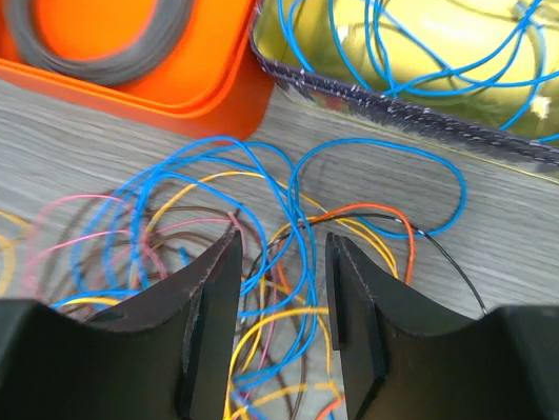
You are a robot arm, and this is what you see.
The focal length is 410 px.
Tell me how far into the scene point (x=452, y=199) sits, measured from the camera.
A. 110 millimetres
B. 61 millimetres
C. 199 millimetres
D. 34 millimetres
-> C.
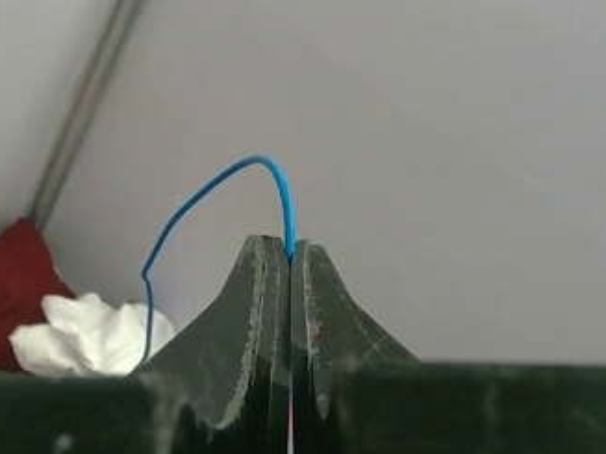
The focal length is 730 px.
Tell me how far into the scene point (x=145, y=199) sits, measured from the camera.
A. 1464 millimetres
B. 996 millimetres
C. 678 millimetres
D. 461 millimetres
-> B.
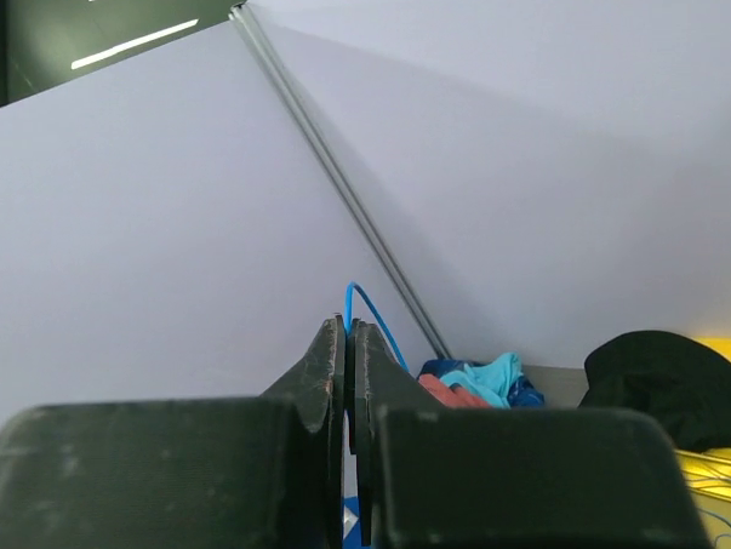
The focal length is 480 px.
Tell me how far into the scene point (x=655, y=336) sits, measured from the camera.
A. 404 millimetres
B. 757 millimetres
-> B.
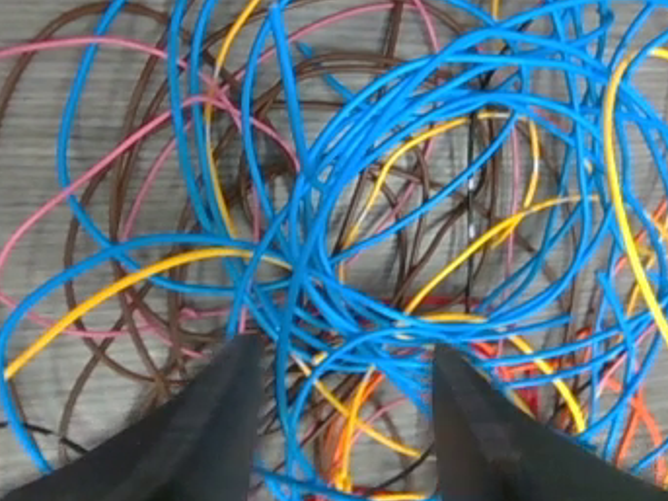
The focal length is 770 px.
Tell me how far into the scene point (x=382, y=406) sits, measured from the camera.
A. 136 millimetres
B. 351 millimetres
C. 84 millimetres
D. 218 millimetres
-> D.
